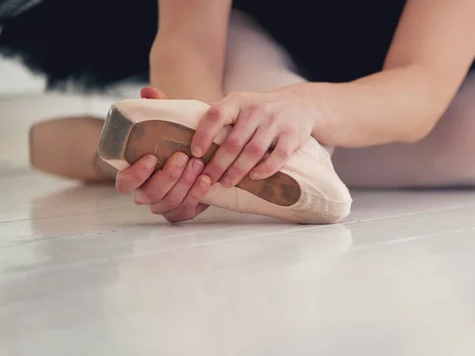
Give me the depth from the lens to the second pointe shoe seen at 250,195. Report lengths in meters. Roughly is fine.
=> 1.0
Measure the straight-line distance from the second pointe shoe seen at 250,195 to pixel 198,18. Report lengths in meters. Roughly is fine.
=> 0.3
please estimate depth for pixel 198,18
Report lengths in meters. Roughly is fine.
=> 1.2
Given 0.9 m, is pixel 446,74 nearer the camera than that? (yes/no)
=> No.
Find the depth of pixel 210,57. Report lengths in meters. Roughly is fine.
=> 1.2
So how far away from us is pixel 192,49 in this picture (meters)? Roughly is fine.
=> 1.2
